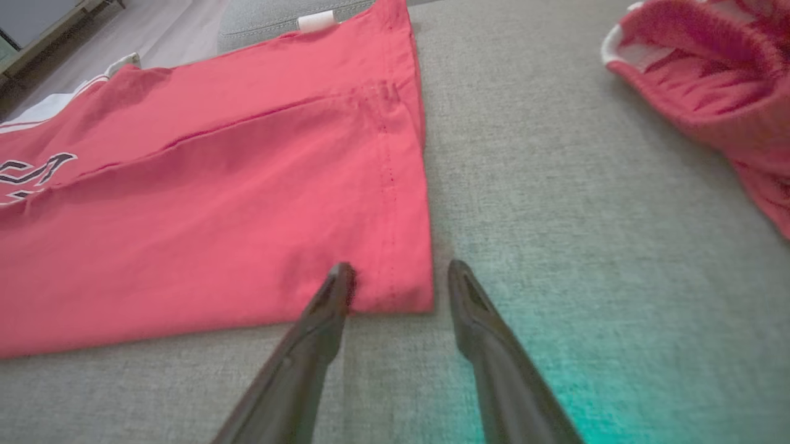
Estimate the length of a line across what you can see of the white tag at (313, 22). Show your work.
Actual size ≈ 2.6 cm
Edges: (299, 26), (334, 18)
Size in the image = sqrt((334 - 299)^2 + (26 - 18)^2) = 36 px
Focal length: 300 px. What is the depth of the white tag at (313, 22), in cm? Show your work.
Depth = focal length * actual size / size in the image = 300 * 2.6 / 36 = 21.7 cm
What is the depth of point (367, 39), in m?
0.194
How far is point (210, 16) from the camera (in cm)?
148.6
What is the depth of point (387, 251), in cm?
10.5
